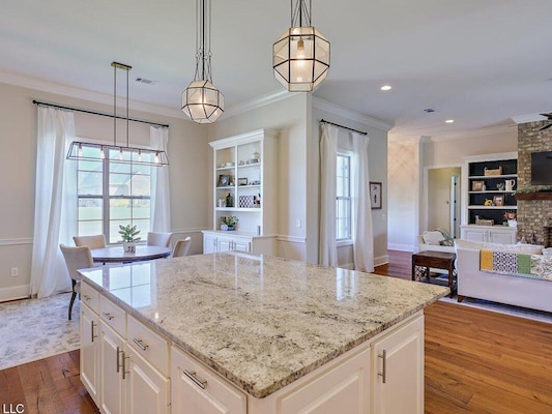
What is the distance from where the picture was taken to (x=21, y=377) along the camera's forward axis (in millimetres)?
2513

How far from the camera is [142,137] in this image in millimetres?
5551

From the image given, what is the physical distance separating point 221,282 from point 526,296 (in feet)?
13.0

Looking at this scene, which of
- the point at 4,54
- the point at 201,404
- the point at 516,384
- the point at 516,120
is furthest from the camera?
the point at 516,120

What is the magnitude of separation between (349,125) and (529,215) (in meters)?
4.17

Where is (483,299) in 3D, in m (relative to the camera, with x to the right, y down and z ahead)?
(2.76, 1.24, 4.40)

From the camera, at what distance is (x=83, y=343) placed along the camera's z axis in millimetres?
2213

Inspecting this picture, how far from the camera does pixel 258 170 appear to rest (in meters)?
5.51

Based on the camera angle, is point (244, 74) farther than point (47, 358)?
Yes

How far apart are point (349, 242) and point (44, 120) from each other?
17.4ft

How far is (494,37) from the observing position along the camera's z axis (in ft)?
11.5

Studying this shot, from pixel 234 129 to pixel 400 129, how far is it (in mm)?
4213

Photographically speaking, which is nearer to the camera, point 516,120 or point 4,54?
point 4,54

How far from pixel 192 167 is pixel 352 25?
3958 mm

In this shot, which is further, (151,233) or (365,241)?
(365,241)

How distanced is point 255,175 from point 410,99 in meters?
2.91

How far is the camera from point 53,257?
4563 mm

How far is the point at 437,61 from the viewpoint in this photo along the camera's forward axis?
4.06 metres

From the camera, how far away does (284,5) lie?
2.84 metres

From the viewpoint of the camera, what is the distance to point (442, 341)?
3.27 metres

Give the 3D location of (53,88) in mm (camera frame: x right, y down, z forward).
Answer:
(-3267, -1739, 4627)

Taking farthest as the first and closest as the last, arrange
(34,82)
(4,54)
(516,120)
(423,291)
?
1. (516,120)
2. (34,82)
3. (4,54)
4. (423,291)

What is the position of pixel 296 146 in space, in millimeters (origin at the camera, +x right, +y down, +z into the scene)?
(308, -921, 4908)
